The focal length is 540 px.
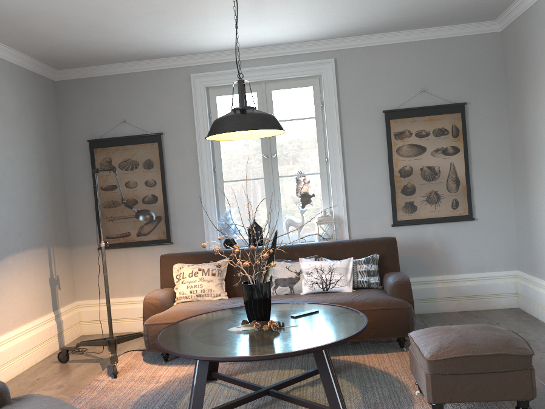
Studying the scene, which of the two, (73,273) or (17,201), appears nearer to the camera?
(17,201)

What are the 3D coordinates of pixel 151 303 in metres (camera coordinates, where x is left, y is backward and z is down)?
(0.98, -4.35, 0.80)

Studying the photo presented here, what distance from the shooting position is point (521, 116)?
193 inches

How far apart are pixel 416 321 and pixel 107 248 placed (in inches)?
123

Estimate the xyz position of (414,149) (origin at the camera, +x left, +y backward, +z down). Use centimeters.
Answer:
(-138, -525, -54)

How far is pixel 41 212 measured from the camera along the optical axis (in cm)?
503

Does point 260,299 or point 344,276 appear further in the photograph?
point 344,276

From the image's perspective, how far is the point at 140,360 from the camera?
4340 millimetres

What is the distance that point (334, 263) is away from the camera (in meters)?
4.50

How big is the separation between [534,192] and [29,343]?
4.55 metres

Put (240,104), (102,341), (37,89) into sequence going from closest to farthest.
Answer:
(240,104)
(102,341)
(37,89)

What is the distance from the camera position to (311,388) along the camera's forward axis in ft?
11.4

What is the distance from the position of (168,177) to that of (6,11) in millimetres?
2169

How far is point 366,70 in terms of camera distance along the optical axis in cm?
531

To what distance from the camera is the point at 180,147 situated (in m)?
5.47

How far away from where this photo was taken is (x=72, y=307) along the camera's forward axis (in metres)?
5.44

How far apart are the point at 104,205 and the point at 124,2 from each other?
90.9 inches

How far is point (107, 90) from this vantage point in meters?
5.51

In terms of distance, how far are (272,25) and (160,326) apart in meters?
2.68

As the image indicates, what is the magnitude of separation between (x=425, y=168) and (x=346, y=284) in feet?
5.16

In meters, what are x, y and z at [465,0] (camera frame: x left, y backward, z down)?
(-1.58, -4.47, -1.67)

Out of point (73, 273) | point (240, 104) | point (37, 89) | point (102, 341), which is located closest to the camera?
point (240, 104)

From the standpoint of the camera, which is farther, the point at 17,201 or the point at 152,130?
the point at 152,130
